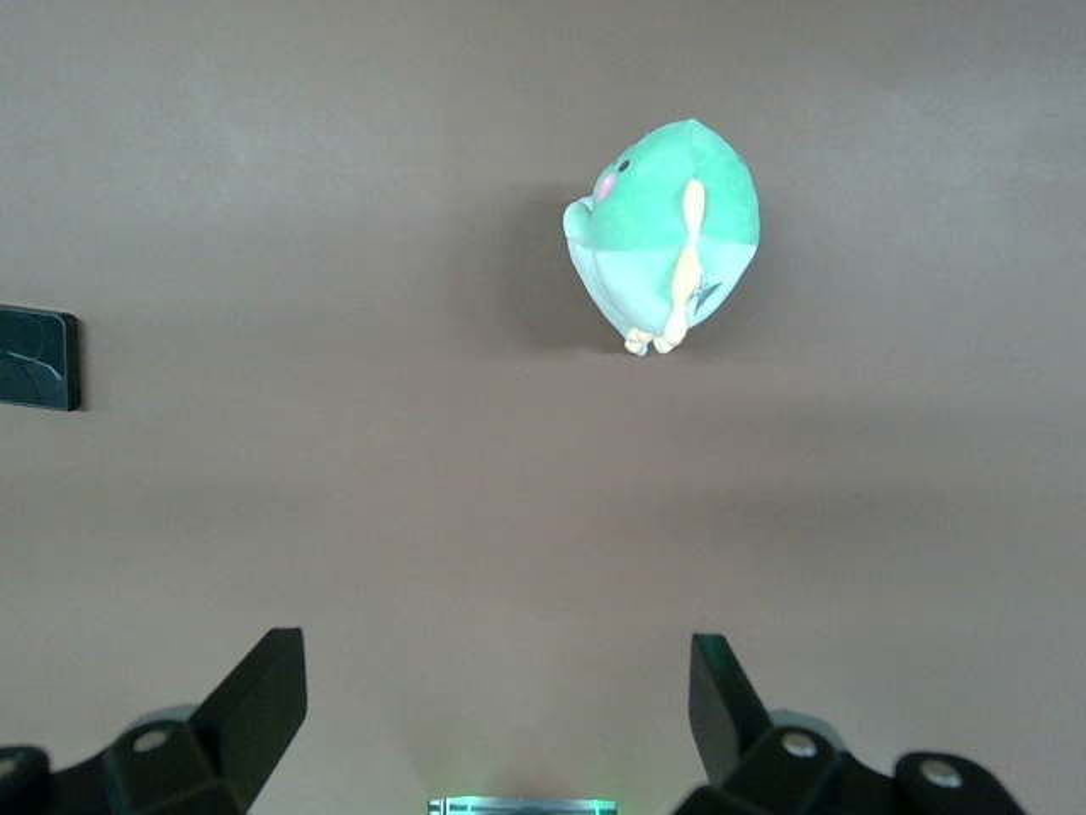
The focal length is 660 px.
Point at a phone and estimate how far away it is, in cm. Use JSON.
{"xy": [39, 359], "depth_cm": 55.2}
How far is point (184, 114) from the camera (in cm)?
52.4
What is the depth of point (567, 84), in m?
0.521
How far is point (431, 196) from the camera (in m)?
0.539
